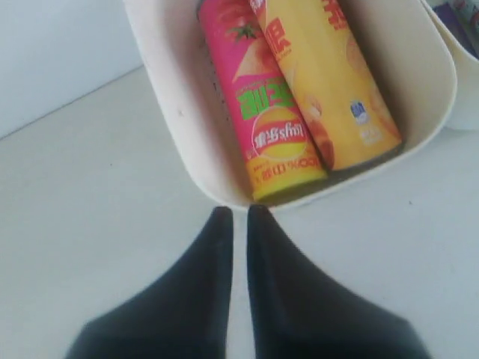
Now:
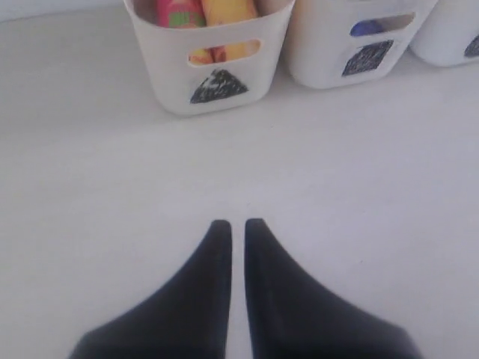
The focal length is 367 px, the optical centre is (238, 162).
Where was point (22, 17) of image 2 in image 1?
[67, 104]
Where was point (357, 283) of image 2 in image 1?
out of view
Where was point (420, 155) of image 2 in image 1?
out of view
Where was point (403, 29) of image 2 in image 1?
out of view
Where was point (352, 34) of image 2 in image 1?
out of view
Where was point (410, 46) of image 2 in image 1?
out of view
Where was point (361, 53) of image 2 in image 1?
out of view
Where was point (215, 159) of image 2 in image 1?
[341, 274]
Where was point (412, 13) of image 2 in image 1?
out of view
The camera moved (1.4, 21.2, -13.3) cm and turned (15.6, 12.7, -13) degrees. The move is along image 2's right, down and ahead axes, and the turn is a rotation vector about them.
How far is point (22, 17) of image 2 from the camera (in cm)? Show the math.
In image 1: (67, 104)
Lens distortion: small
With the camera's turn undone = (67, 104) rotated by (-15.6, -12.7, 13) degrees = (-31, 152)
Disparity in y = 152 − 17 = 135 px
Pixels from centre = 152 − 162 = -10 px
Depth = (focal length × move down − pixels from centre × move ahead) / disparity = (367 × 21.2 − (-10) × (-13.3)) / 135 = (7780.4 − 133) / 135 = 7647.4 / 135 = 56.6 cm
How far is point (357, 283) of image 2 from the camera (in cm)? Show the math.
In image 1: out of view, so can't triangulate
Depth by eye ≈ 38.1 cm
